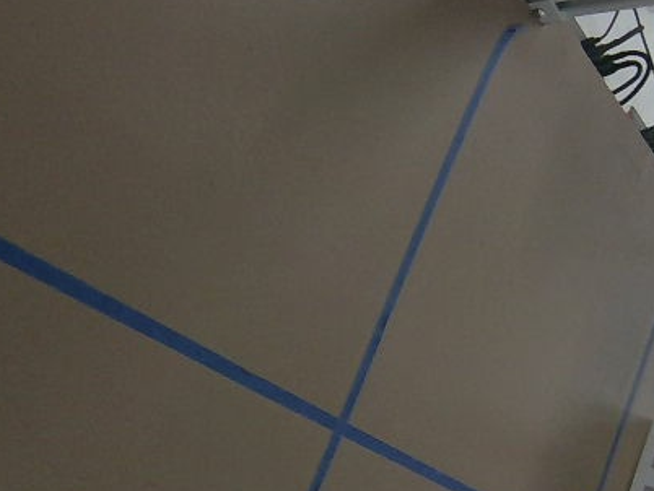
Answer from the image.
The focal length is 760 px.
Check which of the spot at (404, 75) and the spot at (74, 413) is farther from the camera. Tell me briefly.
The farther one is the spot at (404, 75).
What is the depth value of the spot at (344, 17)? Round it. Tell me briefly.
Approximately 51 centimetres.
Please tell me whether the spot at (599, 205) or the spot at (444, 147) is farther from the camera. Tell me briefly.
The spot at (599, 205) lies farther out.
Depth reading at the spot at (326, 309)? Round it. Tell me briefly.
It's roughly 52 centimetres from the lens.
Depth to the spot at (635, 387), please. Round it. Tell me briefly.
About 82 centimetres from the camera.
